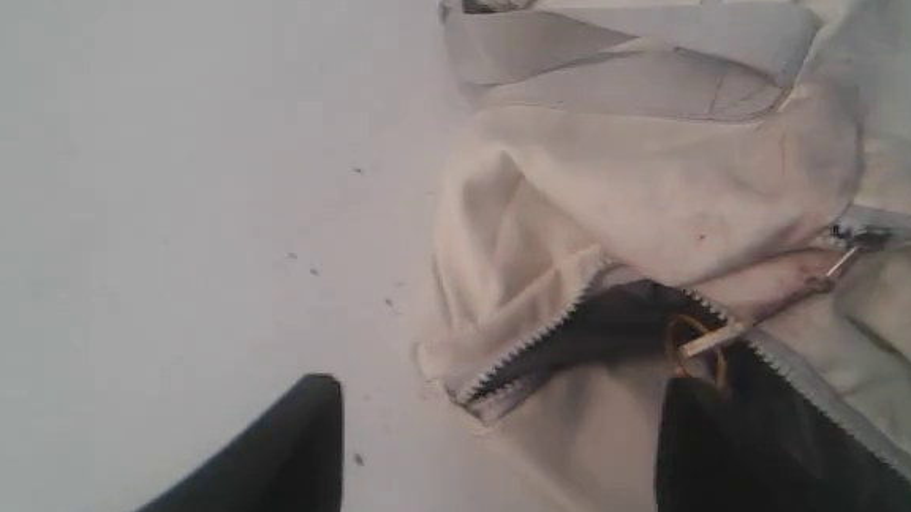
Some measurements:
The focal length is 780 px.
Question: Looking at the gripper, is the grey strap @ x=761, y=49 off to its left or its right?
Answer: Pretty sure it's right.

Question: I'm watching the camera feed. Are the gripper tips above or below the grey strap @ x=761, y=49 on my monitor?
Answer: In the picture, the gripper tips are below the grey strap @ x=761, y=49.

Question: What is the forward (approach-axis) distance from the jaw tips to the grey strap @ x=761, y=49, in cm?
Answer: About 16.5 centimetres.

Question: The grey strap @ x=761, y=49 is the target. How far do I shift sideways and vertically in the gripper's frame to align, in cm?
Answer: Move the gripper 8.7 centimetres right and 3.2 centimetres up.

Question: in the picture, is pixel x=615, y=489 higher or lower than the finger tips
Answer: Pixel x=615, y=489 is lower in the picture.

